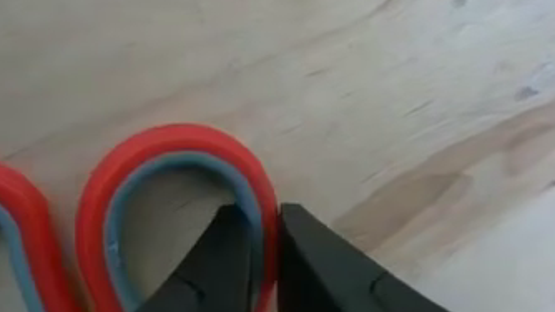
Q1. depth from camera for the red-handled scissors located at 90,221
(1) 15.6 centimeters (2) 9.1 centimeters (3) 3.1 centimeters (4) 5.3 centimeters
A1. 2

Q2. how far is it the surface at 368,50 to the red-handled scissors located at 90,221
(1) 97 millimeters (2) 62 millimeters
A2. 2

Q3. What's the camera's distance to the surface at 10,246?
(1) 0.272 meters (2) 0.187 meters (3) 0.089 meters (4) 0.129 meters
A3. 3

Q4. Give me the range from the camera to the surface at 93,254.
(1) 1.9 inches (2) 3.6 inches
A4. 2

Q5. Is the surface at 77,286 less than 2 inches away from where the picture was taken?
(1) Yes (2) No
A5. 2

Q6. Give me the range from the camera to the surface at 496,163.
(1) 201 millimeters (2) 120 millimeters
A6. 2

